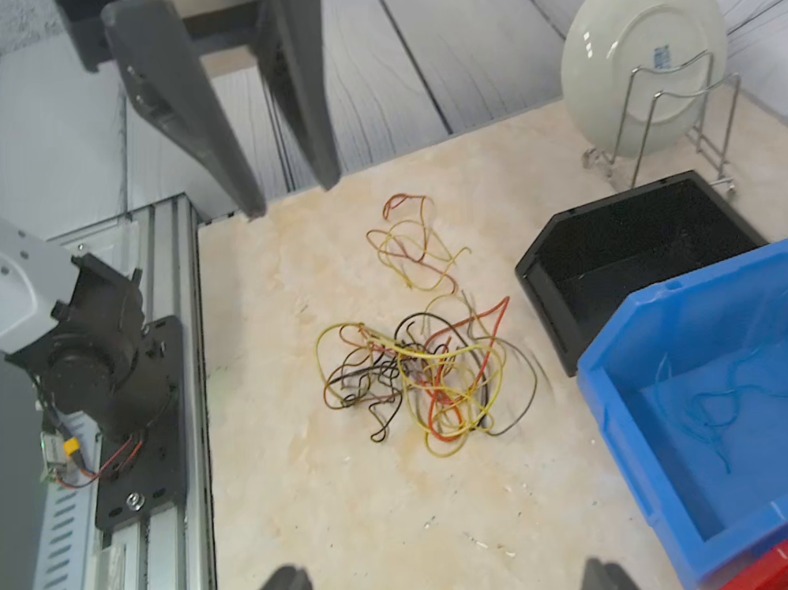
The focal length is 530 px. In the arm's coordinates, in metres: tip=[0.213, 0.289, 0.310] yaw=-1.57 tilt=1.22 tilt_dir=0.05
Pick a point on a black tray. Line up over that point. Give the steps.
Black tray: at (624, 243)
Spot straight below the gripper: below the picture
Offset right in the picture ≈ 0.132 m
Offset up in the picture ≈ 0.335 m
Picture right, in the arm's axes = (cos(yaw), sin(yaw)) = (cos(-1.57), sin(-1.57)) = (0.001, -1.000)
Picture up, in the arm's axes = (-sin(yaw), cos(yaw)) = (1.000, 0.001)
Move = offset right * picture right + offset up * picture up = 0.132 * (0.001, -1.000) + 0.335 * (1.000, 0.001) = (0.335, -0.132) m
Goal = tip + move = (0.213, 0.289) + (0.335, -0.132) = (0.548, 0.157) m
Distance to move = sqrt(0.335^2 + (-0.132)^2) = 0.360 m
Lined up before moving (within 0.02 m)? 0.360 >= 0.02, so no
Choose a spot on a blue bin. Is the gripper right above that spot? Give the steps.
Blue bin: at (782, 377)
Spot straight below the gripper: below the picture
Offset right in the picture ≈ 0.229 m
Offset up in the picture ≈ 0.205 m
Picture right, in the arm's axes = (cos(yaw), sin(yaw)) = (cos(-1.57), sin(-1.57)) = (0.001, -1.000)
Picture up, in the arm's axes = (-sin(yaw), cos(yaw)) = (1.000, 0.001)
Move = offset right * picture right + offset up * picture up = 0.229 * (0.001, -1.000) + 0.205 * (1.000, 0.001) = (0.205, -0.229) m
Goal = tip + move = (0.213, 0.289) + (0.205, -0.229) = (0.418, 0.060) m
Distance to move = sqrt(0.205^2 + (-0.229)^2) = 0.307 m
Lined up (within 0.02 m)? 0.307 >= 0.02, so no
